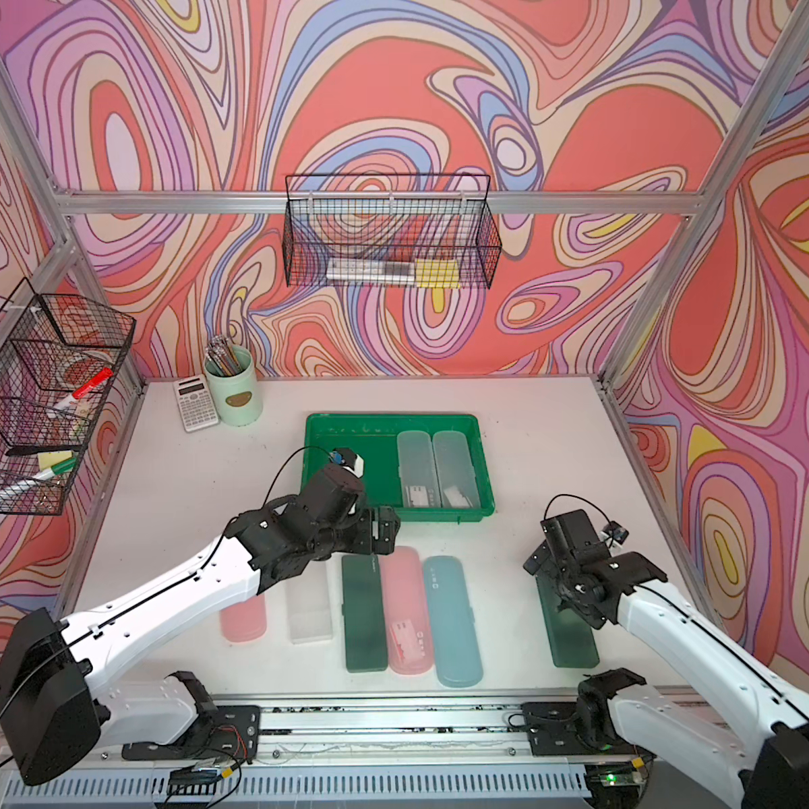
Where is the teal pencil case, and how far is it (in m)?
(457, 650), 0.822 m
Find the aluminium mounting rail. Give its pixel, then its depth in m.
(461, 730), 0.763 m
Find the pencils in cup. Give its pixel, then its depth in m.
(220, 352), 1.039 m
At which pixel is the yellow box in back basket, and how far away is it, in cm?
(446, 274), 93.8 cm
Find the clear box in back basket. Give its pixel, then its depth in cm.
(363, 272), 83.5 cm
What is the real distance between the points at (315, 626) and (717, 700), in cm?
55.8
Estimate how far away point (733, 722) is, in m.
0.455
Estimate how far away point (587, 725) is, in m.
0.672
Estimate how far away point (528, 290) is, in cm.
108.9
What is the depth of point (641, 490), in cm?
103.3
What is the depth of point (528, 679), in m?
0.810
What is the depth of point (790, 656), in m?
0.762
